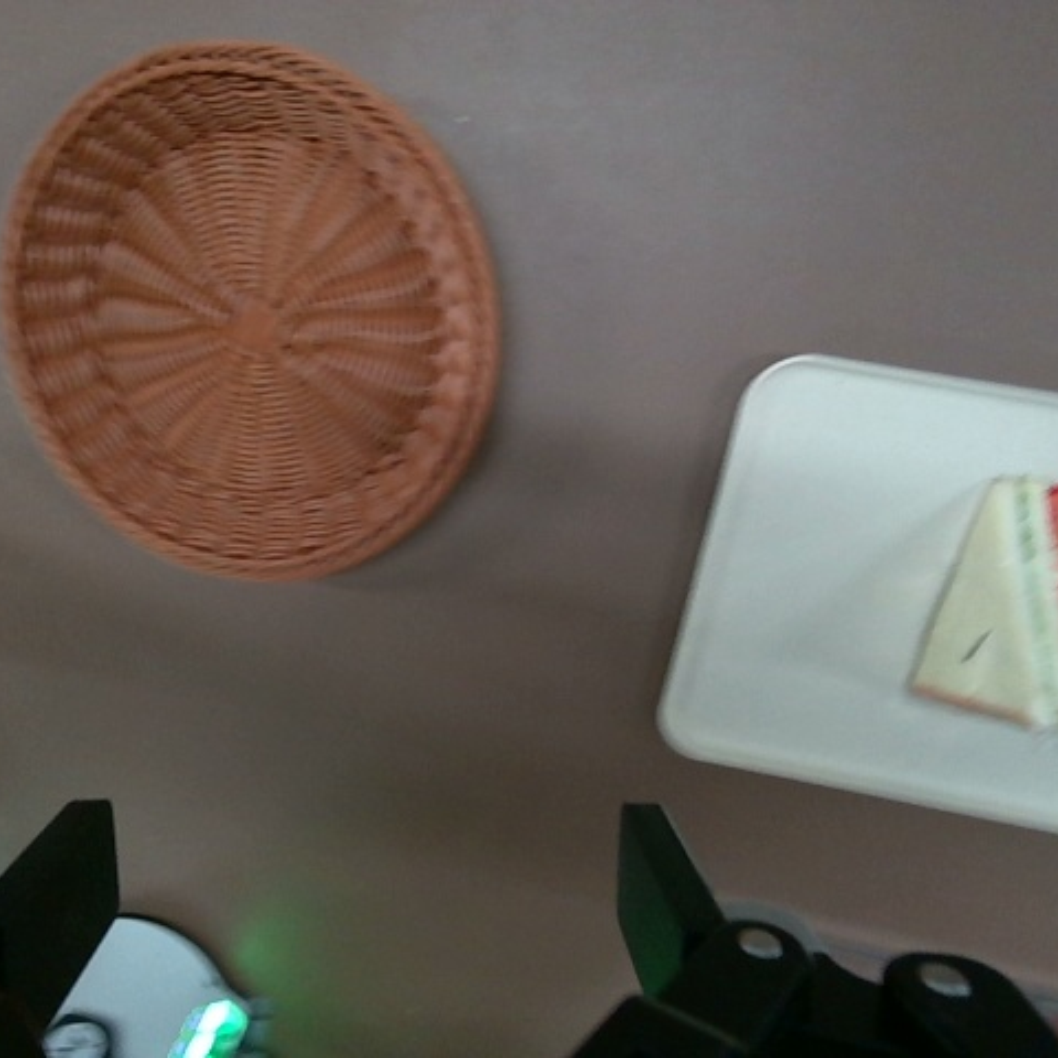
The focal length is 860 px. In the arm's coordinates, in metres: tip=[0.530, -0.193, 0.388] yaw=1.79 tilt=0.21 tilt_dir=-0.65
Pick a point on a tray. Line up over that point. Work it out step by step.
Tray: pixel (783, 640)
Spot straight below the gripper: (513, 442)
Gap right in the picture: about 0.173 m
Gap up in the picture: about -0.123 m
Picture right, in the arm's axes = (cos(yaw), sin(yaw)) = (cos(1.79), sin(1.79)) = (-0.217, 0.976)
Picture up, in the arm's axes = (-sin(yaw), cos(yaw)) = (-0.976, -0.217)
Move = gap right * picture right + gap up * picture up = 0.173 * (-0.217, 0.976) + (-0.123) * (-0.976, -0.217) = (0.083, 0.196) m
Goal = tip + move = (0.530, -0.193) + (0.083, 0.196) = (0.613, 0.003) m
Length of the move = sqrt(0.083^2 + 0.196^2) = 0.213 m
Already lined up (within 0.02 m)? 0.213 >= 0.02, so no
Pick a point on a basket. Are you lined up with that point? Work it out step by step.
Basket: pixel (252, 311)
Spot straight below the gripper: (513, 442)
Gap right in the picture: about -0.156 m
Gap up in the picture: about 0.079 m
Picture right, in the arm's axes = (cos(yaw), sin(yaw)) = (cos(1.79), sin(1.79)) = (-0.217, 0.976)
Picture up, in the arm's axes = (-sin(yaw), cos(yaw)) = (-0.976, -0.217)
Move = gap right * picture right + gap up * picture up = -0.156 * (-0.217, 0.976) + 0.079 * (-0.976, -0.217) = (-0.043, -0.169) m
Goal = tip + move = (0.530, -0.193) + (-0.043, -0.169) = (0.487, -0.362) m
Length of the move = sqrt((-0.043)^2 + (-0.169)^2) = 0.174 m
Lined up (within 0.02 m)? 0.174 >= 0.02, so no
